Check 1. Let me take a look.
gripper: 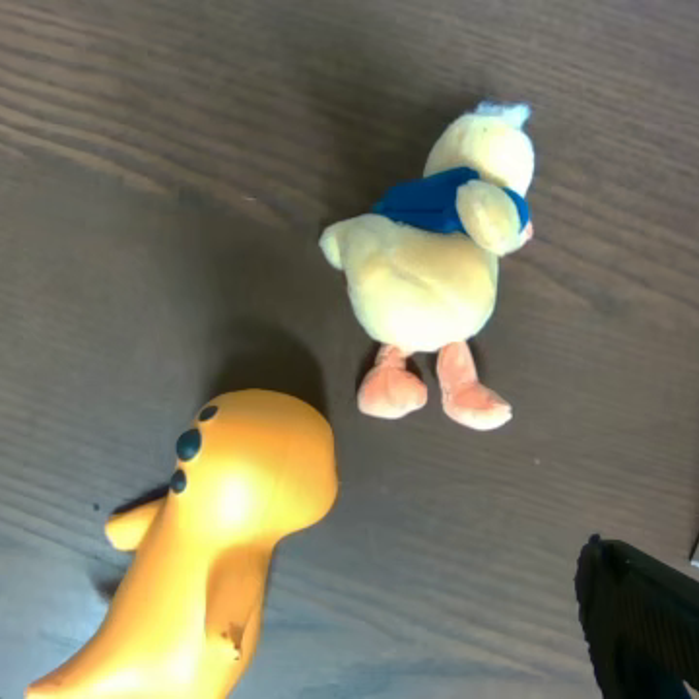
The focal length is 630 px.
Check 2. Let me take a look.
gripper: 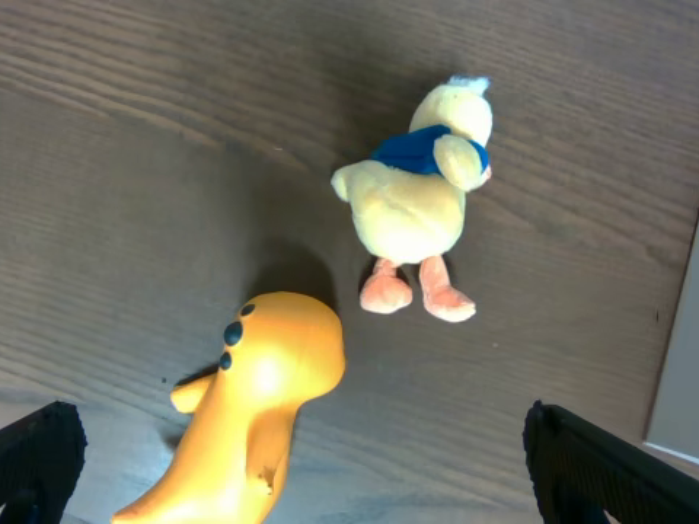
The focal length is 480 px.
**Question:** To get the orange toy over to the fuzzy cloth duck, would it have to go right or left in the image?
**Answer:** right

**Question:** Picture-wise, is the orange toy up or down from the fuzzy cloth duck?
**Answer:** down

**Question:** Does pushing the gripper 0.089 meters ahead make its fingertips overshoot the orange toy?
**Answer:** No

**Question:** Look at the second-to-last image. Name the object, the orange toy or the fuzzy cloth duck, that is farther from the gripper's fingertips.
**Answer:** fuzzy cloth duck

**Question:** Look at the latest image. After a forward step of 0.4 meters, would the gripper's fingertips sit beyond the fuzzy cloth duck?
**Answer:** Yes

